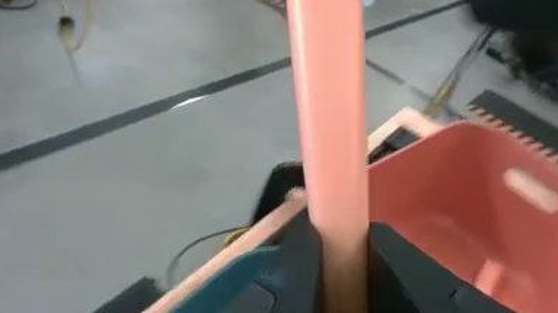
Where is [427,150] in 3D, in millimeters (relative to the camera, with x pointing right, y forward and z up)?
(145, 454, 6)

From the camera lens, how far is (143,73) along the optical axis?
214.7 cm

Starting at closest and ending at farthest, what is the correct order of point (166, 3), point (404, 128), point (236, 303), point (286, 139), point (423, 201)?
point (236, 303) < point (423, 201) < point (404, 128) < point (286, 139) < point (166, 3)

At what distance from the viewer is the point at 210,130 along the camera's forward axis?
76.77 inches

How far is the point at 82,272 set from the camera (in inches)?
51.39

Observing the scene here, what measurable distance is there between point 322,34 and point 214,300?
194mm

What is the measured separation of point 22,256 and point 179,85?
1.065 metres

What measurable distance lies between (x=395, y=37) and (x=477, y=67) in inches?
24.04

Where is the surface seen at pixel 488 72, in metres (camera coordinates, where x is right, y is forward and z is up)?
(1.472, 3.242, 0.592)

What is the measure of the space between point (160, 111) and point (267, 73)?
0.672m

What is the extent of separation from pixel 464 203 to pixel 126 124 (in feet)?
5.091

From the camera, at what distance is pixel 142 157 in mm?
1724

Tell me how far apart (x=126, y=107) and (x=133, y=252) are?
0.738 m

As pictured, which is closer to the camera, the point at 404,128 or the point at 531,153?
the point at 531,153

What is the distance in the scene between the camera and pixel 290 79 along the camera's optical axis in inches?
96.32

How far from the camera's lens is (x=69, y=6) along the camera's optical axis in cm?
243.3

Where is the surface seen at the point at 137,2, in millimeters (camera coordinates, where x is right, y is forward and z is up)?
(-785, 2663, 860)

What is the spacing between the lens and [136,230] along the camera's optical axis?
1.467m

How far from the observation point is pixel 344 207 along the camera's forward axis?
10.0 centimetres

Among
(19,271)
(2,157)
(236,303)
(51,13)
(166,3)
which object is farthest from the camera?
(166,3)

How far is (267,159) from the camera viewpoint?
1.896 m

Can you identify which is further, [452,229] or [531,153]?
[452,229]

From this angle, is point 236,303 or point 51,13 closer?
point 236,303
